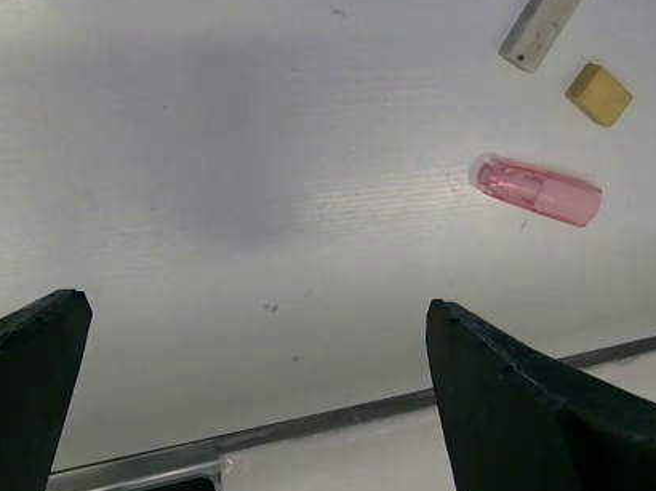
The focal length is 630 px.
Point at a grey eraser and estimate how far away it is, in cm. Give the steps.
Pixel: (544, 13)
Edges: (526, 3), (564, 26)
Size in the image = √((564 − 526)² + (26 − 3)²) = 44 px
Actual size ≈ 2.4 cm
Distance from the camera = focal length × actual size / size in the image = 630 × 2.4 / 44 = 34.4 cm
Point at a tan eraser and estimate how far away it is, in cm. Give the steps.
Pixel: (599, 93)
Edges: (584, 111), (615, 76)
Size in the image = √((615 − 584)² + (111 − 76)²) = 47 px
Actual size ≈ 2.5 cm
Distance from the camera = focal length × actual size / size in the image = 630 × 2.5 / 47 = 33.5 cm
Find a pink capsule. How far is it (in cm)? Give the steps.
Pixel: (540, 191)
Edges: (531, 212), (545, 169)
Size in the image = √((545 − 531)² + (212 − 169)²) = 45 px
Actual size ≈ 2.6 cm
Distance from the camera = focal length × actual size / size in the image = 630 × 2.6 / 45 = 36.4 cm
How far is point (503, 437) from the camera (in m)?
0.097
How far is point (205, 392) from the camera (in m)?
0.365
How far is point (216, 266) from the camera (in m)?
0.335
